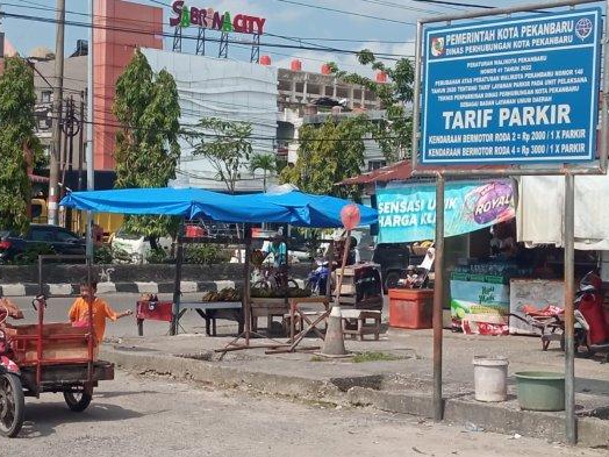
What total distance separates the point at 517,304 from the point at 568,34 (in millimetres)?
7604

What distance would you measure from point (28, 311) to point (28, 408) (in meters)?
10.7

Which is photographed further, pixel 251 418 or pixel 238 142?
pixel 238 142

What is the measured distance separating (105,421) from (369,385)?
3158 mm

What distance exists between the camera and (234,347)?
13.4m

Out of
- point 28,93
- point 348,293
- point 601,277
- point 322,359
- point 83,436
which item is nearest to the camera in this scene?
point 83,436

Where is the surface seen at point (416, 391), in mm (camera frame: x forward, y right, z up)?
(10502, 1126, -1636)

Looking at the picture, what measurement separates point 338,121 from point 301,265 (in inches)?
480

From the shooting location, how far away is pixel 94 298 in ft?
34.6

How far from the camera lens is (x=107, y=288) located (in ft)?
87.3

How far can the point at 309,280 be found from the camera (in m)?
24.5

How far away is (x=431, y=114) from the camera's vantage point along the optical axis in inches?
375

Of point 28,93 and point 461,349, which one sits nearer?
point 461,349

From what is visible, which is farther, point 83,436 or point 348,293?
point 348,293

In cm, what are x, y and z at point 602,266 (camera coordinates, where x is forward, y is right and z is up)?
(1542, 437, -56)

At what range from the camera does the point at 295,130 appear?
66.0 meters

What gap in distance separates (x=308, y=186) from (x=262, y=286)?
74.5 feet

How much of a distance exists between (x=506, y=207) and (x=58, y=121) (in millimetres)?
19267

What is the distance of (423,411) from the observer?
31.4ft

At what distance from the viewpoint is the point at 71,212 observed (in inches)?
1592

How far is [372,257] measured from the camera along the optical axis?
31974 millimetres

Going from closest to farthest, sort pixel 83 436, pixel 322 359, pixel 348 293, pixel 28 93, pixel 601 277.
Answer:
pixel 83 436 → pixel 322 359 → pixel 601 277 → pixel 348 293 → pixel 28 93

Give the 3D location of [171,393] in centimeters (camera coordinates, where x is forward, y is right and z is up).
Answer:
(1082, -139, -172)
